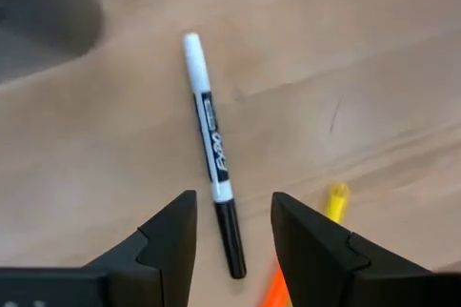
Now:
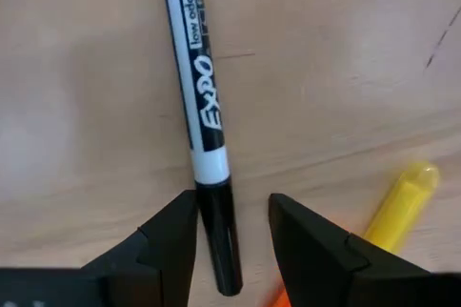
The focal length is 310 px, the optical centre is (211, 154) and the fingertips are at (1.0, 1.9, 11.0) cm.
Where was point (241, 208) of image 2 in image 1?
[242, 220]
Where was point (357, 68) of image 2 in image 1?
[295, 135]
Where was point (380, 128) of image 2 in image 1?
[312, 166]
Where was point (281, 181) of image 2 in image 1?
[264, 200]
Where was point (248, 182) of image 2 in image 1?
[244, 203]
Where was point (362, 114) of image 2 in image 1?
[301, 159]
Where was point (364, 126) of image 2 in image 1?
[303, 165]
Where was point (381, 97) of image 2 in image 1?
[309, 149]
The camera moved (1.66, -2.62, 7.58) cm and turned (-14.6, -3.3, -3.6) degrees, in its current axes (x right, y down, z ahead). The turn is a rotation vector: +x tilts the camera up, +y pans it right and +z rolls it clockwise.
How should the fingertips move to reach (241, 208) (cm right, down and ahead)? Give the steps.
In image 1: (242, 220)
Lens distortion: small
Corrected for the turn = (242, 220) rotated by (14.6, 3.3, 3.6) degrees = (258, 143)
Disparity in y = 143 - 208 = -65 px
Pixels from centre = 143 - 154 = -11 px
Depth = (focal length * move down - pixels from centre * move ahead) / disparity = (310 * (-2.62) - (-11) * 7.58) / (-65) = (-812.2 - (-83.38)) / (-65) = -728.82 / (-65) = 11.2 cm
Right of the camera = (x - centre x) * depth / focal length = (241 - 211) * 11.2 / 310 = 1.1 cm
Down from the camera = (y - centre y) * depth / focal length = (208 - 154) * 11.2 / 310 = 2.0 cm
Offset = (right, down, depth) - fingertips = (1.1, 2.0, 11.2) - (1.0, 1.9, 11.0) = (0.1, 0.1, 0.2) cm
Between the fingers? yes
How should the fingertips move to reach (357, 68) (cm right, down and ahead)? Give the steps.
In image 1: (295, 135)
Lens distortion: small
Corrected for the turn = (295, 135) rotated by (14.6, 3.3, 3.6) degrees = (323, 58)
Disparity in x = 323 - 357 = -34 px
Pixels from centre = 323 - 211 = 112 px
Depth = (focal length * move right - pixels from centre * move ahead) / disparity = (310 * 1.66 - 112 * 7.58) / (-34) = (514.6 - 848.96) / (-34) = -334.36 / (-34) = 9.8 cm
Right of the camera = (x - centre x) * depth / focal length = (357 - 211) * 9.8 / 310 = 4.6 cm
Down from the camera = (y - centre y) * depth / focal length = (68 - 154) * 9.8 / 310 = -2.7 cm
Offset = (right, down, depth) - fingertips = (4.6, -2.7, 9.8) - (1.0, 1.9, 11.0) = (3.6, -4.6, -1.2) cm
Between the fingers? no
